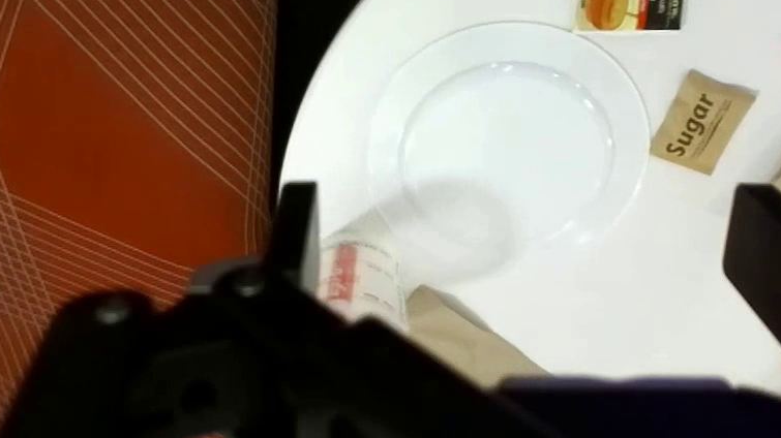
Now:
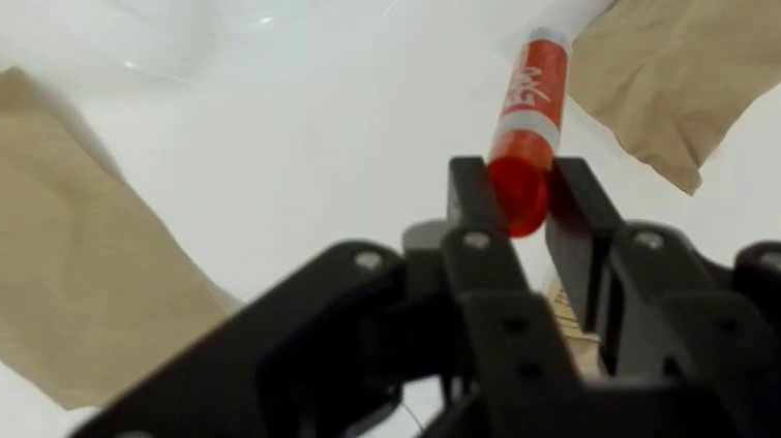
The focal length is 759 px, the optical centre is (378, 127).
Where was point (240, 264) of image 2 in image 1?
[565, 363]
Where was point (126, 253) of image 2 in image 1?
[496, 368]
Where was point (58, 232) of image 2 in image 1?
[456, 364]
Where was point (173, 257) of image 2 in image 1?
[523, 366]
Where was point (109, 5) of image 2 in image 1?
[461, 243]
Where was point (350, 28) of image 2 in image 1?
[603, 222]
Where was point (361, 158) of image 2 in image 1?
[629, 290]
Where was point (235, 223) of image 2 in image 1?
[556, 341]
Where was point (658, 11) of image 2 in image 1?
out of view
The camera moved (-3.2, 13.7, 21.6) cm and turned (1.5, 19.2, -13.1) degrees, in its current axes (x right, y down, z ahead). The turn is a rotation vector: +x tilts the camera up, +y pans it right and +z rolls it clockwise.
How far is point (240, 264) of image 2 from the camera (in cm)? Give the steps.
Same point in image 1: (565, 363)
Lens distortion: small
Without the rotation = (565, 363) rotated by (-1.5, -19.2, 13.1) degrees = (249, 389)
Parallax in y = 389 − 264 = 125 px
Pixels from centre = 389 − 127 = 262 px
Depth = (focal length × move down − pixels from centre × move ahead) / parallax = (759 × 13.7 − 262 × 21.6) / 125 = (10398.3 − 5659.2) / 125 = 4739.1 / 125 = 37.9 cm
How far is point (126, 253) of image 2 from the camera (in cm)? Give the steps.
Same point in image 1: (496, 368)
Lens distortion: small
Without the rotation = (496, 368) rotated by (-1.5, -19.2, 13.1) degrees = (179, 386)
Parallax in y = 386 − 253 = 133 px
Pixels from centre = 386 − 127 = 259 px
Depth = (focal length × move down − pixels from centre × move ahead) / parallax = (759 × 13.7 − 259 × 21.6) / 133 = (10398.3 − 5594.4) / 133 = 4803.9 / 133 = 36.1 cm
